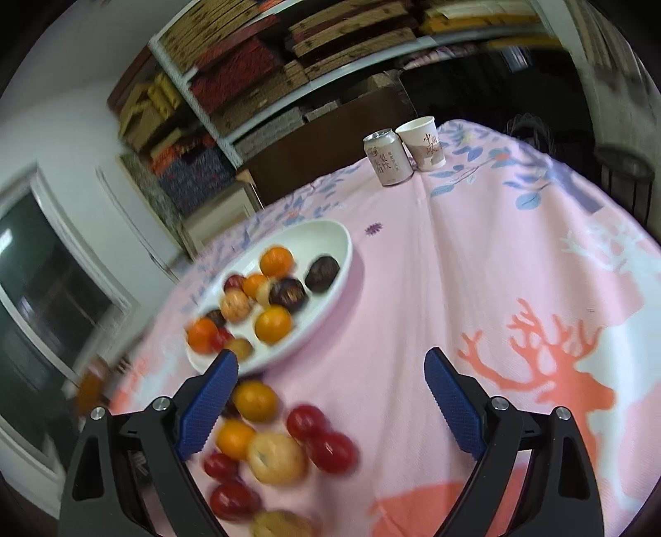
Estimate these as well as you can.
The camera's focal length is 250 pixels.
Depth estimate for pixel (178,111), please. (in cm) 105.2
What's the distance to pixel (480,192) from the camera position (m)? 0.255
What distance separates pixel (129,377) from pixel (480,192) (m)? 0.697
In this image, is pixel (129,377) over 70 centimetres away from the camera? No.
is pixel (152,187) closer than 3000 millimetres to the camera Yes.
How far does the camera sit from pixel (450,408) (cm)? 8.0
